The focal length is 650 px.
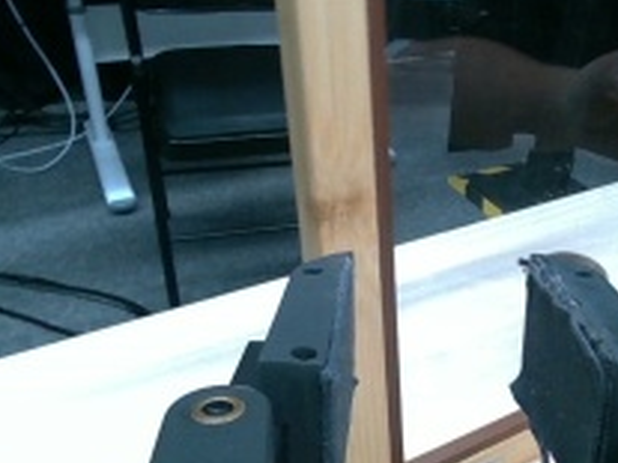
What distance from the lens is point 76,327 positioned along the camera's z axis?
1.335 meters

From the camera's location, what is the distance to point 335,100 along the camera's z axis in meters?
0.166

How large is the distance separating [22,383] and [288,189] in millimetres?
1444

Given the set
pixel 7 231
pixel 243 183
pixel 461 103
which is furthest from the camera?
pixel 243 183

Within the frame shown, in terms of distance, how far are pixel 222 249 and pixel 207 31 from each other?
0.483 meters

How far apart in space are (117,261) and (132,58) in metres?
0.541

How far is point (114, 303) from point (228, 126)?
1.589 feet

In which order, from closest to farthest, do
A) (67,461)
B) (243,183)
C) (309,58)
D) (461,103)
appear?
(309,58)
(461,103)
(67,461)
(243,183)

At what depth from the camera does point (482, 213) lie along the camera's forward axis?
0.682ft

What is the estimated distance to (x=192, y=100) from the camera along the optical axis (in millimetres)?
1231

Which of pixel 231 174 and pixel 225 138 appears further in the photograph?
pixel 231 174

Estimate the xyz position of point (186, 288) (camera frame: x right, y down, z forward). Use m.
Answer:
(-0.260, 0.125, 1.443)

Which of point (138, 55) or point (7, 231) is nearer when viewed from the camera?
point (138, 55)

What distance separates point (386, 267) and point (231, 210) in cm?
153.4

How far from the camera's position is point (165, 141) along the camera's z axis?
1149mm

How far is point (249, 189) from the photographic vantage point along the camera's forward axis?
1.792 m

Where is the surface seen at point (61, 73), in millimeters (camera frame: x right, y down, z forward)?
(-706, -454, 2007)

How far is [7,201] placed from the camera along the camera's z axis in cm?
171.0

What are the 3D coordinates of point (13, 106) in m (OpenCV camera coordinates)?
(-0.859, -0.364, 2.050)

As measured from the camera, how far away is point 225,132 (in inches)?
45.21

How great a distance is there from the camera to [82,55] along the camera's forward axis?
177.7 centimetres

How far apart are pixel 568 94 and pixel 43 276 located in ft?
4.660
